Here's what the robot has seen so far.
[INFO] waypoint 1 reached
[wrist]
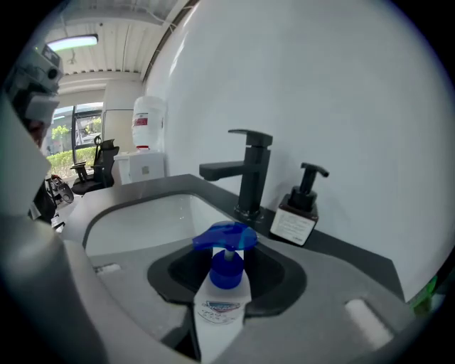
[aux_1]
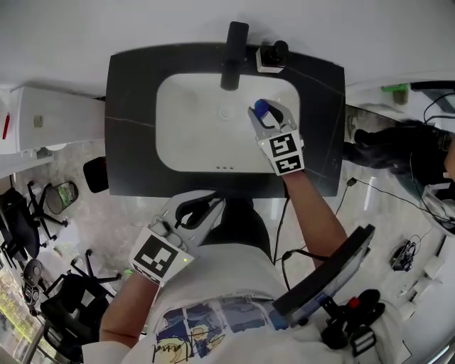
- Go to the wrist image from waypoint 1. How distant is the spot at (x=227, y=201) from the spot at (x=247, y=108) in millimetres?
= 267
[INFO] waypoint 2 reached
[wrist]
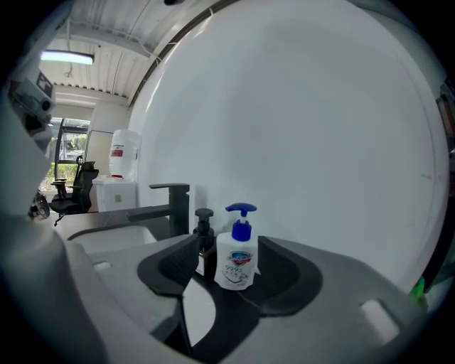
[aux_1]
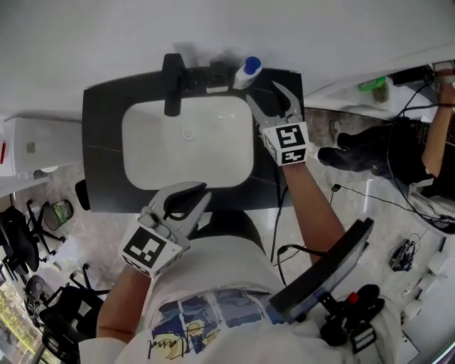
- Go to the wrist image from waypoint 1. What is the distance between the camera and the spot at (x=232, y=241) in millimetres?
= 76
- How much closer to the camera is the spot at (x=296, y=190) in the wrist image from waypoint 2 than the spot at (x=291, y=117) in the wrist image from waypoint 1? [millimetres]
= 34
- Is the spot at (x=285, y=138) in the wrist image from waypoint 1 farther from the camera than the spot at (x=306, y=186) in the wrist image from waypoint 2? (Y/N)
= Y
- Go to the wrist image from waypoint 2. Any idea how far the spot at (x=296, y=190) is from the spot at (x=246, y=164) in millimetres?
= 108
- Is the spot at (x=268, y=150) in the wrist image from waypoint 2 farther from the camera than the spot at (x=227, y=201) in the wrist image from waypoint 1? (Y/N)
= N
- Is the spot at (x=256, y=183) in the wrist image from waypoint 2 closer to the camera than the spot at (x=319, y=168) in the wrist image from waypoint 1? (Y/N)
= N
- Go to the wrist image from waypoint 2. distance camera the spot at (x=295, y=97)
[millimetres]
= 150
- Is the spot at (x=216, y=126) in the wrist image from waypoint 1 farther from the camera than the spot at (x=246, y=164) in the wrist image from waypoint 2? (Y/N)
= Y
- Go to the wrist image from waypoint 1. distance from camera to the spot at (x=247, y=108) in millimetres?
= 264
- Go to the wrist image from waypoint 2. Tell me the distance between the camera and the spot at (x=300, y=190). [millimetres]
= 158
